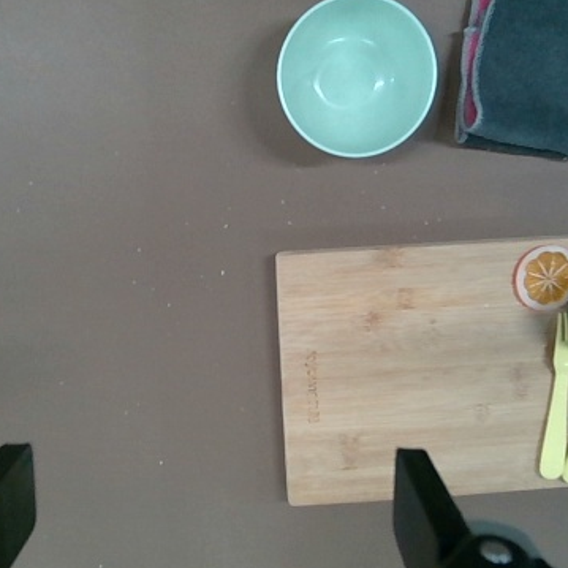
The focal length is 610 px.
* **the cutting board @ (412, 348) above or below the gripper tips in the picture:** Above.
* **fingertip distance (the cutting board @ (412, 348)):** 15.8 in.
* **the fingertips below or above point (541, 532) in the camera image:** Above.
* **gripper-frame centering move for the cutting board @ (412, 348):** 5.8 in to the right, 3.1 in down.
